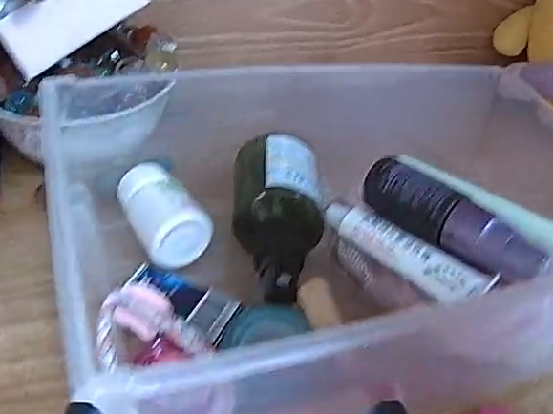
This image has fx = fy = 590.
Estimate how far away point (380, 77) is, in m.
0.284
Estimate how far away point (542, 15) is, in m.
0.374
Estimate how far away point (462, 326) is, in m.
0.173
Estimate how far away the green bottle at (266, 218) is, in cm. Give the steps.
Real span ≈ 3.9 cm
Endpoints: (232, 218), (323, 218)
Apparent span = 323 - 232 = 91 px
Depth = focal length × real span / apparent span = 590 × 3.9 / 91 = 25.3 cm
